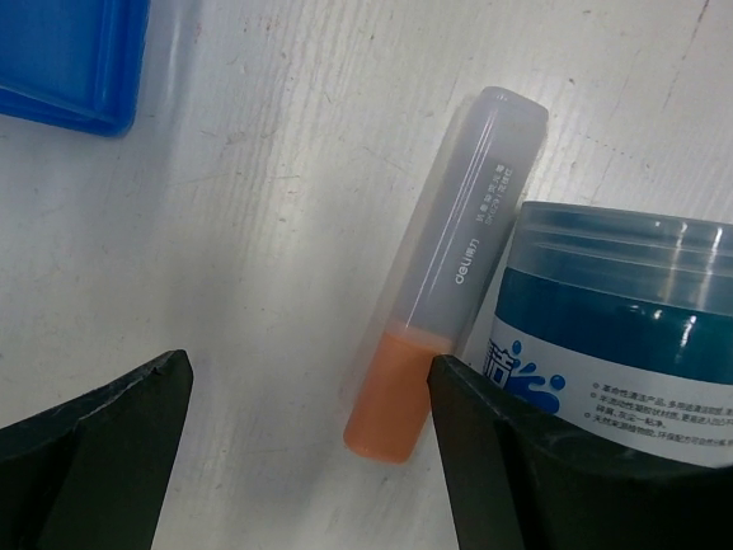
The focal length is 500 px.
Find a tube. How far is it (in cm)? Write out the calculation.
Position in the image: (445, 292)
Edge pixels: (366, 456), (513, 93)
Size in the image = √((513 − 366)² + (456 − 93)²) = 392 px
Actual size ≈ 12.2 cm
Distance from the camera = focal length × actual size ÷ size in the image = 500 × 12.2 ÷ 392 = 15.6 cm
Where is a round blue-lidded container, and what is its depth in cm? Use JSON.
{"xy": [621, 305], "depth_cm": 10.5}
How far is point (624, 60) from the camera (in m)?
0.148
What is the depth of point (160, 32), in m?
0.150
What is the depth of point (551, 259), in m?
0.118
